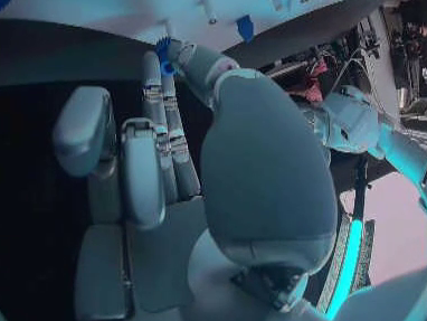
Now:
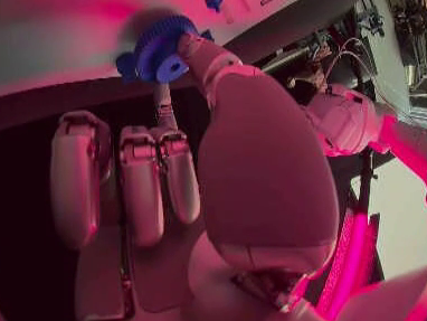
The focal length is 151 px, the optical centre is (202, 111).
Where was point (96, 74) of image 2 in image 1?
[132, 30]
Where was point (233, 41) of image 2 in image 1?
[259, 36]
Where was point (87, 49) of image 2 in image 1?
out of view
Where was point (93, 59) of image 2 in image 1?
[141, 5]
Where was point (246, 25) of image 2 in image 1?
[277, 20]
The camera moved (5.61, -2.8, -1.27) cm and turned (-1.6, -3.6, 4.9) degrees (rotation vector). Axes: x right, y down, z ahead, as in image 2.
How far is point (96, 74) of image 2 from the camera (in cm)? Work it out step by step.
Same point in image 1: (132, 30)
Lens distortion: too large to triangulate
Depth ≈ 14.7 cm
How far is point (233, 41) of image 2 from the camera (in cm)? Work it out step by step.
Same point in image 1: (259, 36)
Lens distortion: too large to triangulate
Depth ≈ 26.1 cm
